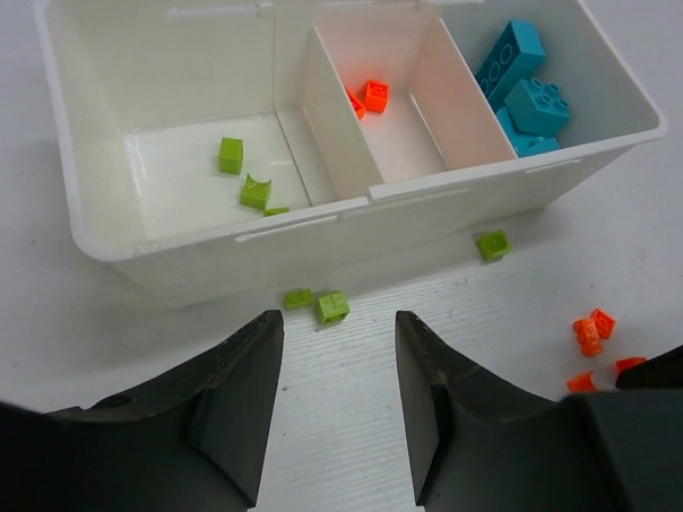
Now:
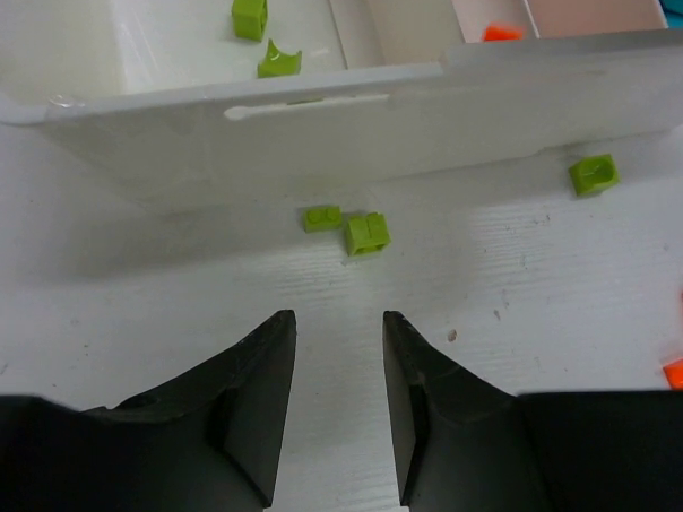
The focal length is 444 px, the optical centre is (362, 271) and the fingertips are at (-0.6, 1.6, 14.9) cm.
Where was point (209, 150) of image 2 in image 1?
[221, 261]
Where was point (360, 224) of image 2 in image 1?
[326, 300]
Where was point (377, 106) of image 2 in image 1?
[330, 223]
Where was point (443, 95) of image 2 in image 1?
[372, 212]
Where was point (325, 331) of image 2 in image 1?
[306, 383]
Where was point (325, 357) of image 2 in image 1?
[306, 401]
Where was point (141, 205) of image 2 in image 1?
[163, 302]
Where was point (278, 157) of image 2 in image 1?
[265, 259]
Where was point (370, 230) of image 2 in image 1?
[334, 303]
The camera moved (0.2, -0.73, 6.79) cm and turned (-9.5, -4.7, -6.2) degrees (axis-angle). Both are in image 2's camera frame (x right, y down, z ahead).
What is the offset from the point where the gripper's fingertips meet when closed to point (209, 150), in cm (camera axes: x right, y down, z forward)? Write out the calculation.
Same point in image 1: (221, 261)
Lens distortion: small
Corrected for the turn = (221, 261) rotated by (9.5, 4.7, 6.2) degrees = (264, 174)
Shift in x = 264 - 209 = 55 px
Pixels from centre = 264 - 362 = -98 px
Depth = (focal length * move right - pixels from centre * move ahead) / shift = (444 * 0.2 - (-98) * 6.79) / 55 = (88.8 - (-665.42)) / 55 = 754.22 / 55 = 13.7 cm
Right of the camera = (x - centre x) * depth / focal length = (209 - 362) * 13.7 / 444 = -4.7 cm
Down from the camera = (y - centre y) * depth / focal length = (150 - 271) * 13.7 / 444 = -3.7 cm
Offset = (right, down, depth) - fingertips = (-4.7, -3.7, 13.7) - (-0.6, 1.6, 14.9) = (-4.1, -5.3, -1.2) cm
Between the fingers? no
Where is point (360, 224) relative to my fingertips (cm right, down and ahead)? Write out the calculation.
Same point in image 1: (326, 300)
Lens distortion: small
Corrected for the turn = (326, 300) rotated by (9.5, 4.7, 6.2) degrees = (364, 224)
Shift in x = 364 - 360 = 4 px, too small to triangulate
Depth by eye: about 18.7 cm
Right of the camera = (x - centre x) * depth / focal length = (360 - 362) * 18.7 / 444 = -0.1 cm
Down from the camera = (y - centre y) * depth / focal length = (224 - 271) * 18.7 / 444 = -2.0 cm
Offset = (right, down, depth) - fingertips = (-0.1, -2.0, 18.7) - (-0.6, 1.6, 14.9) = (0.5, -3.6, 3.8) cm
Between the fingers? no
